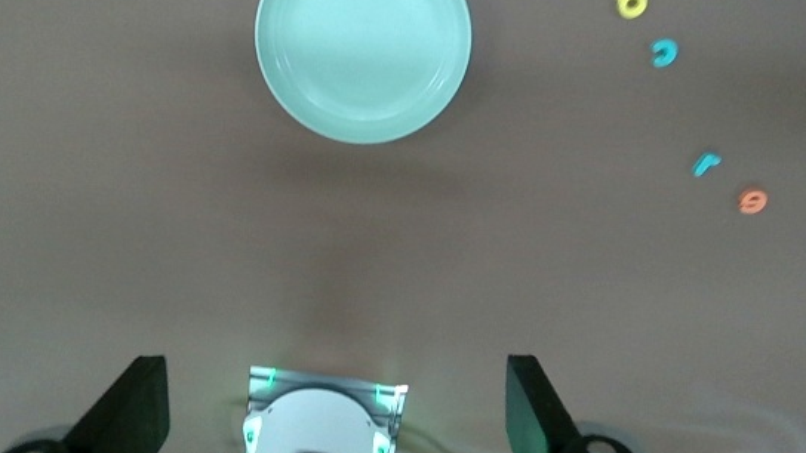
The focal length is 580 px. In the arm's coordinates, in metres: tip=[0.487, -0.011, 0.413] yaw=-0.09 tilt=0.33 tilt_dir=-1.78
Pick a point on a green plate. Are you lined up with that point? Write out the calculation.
Green plate: pixel (362, 21)
Going straight down, the gripper lands at: (380, 40)
Gap right in the image ≈ -0.017 m
Gap up in the image ≈ 0.018 m
Image right, in the arm's axes = (cos(yaw), sin(yaw)) = (cos(-0.09), sin(-0.09)) = (0.996, -0.090)
Image up, in the arm's axes = (-sin(yaw), cos(yaw)) = (0.090, 0.996)
Move = gap right * image right + gap up * image up = -0.017 * (0.996, -0.090) + 0.018 * (0.090, 0.996) = (-0.015, 0.019) m
New position = tip + move = (0.487, -0.011) + (-0.015, 0.019) = (0.472, 0.008) m
Length of the move = sqrt((-0.015)^2 + 0.019^2) = 0.024 m
Lined up (within 0.02 m)? 0.024 >= 0.02, so no
